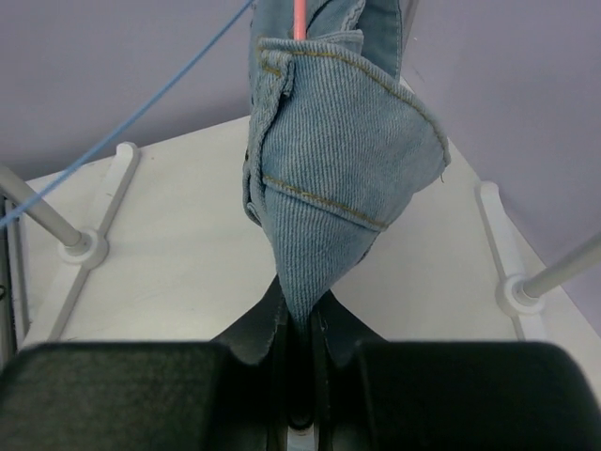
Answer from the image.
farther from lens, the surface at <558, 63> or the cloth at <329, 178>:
The surface at <558, 63>
